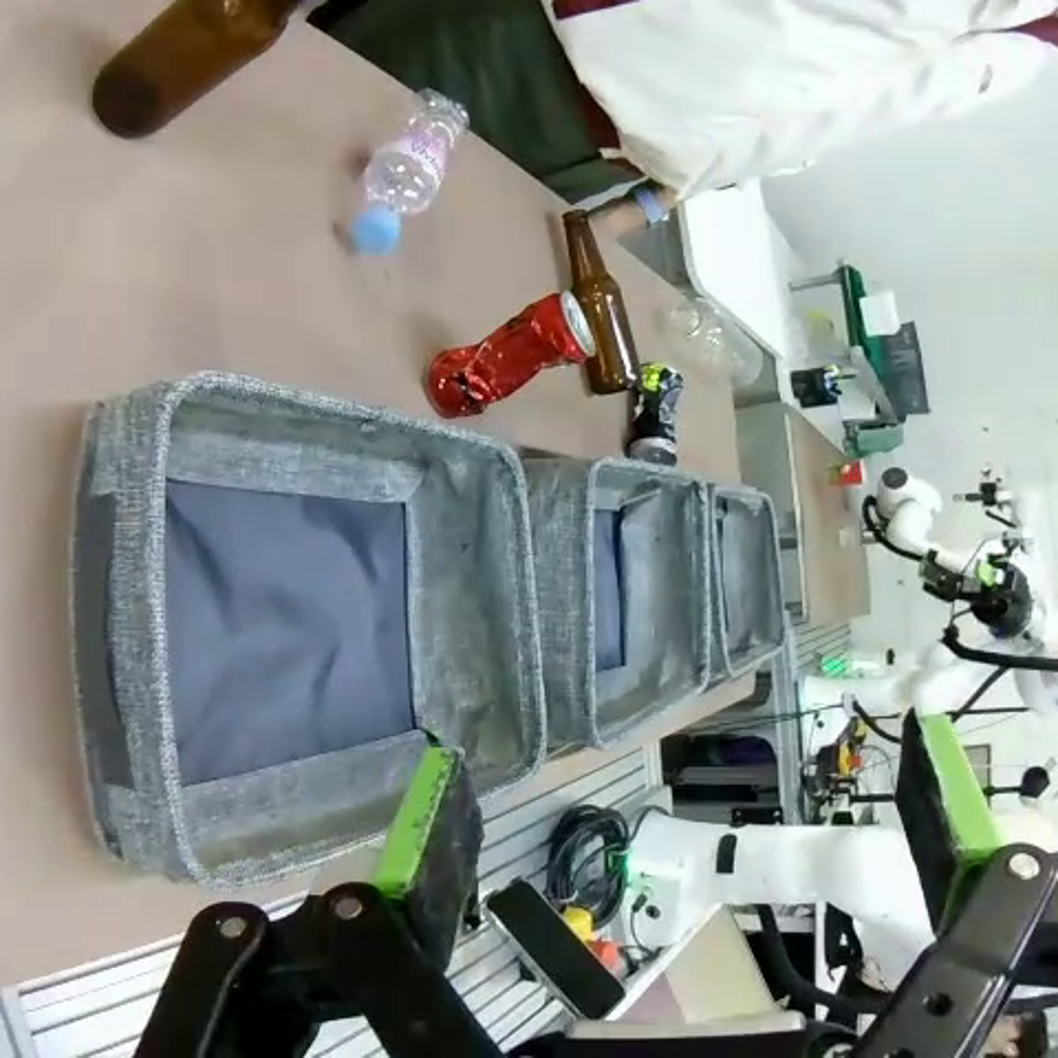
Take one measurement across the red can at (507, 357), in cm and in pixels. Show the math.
True span: about 13.1 cm
Opposite edges: (428, 397), (586, 318)
Span in the image = sqrt((586 - 428)^2 + (397 - 318)^2) = 177 px
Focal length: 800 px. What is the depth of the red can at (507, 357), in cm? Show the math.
Distance = focal length * true span / span in the image = 800 * 13.1 / 177 = 59.2 cm
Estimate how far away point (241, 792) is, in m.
0.40
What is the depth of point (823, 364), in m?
2.17
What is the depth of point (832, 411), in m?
2.40
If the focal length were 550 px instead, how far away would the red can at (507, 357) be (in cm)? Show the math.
Distance = focal length * true span / span in the image = 550 * 13.1 / 177 = 40.7 cm
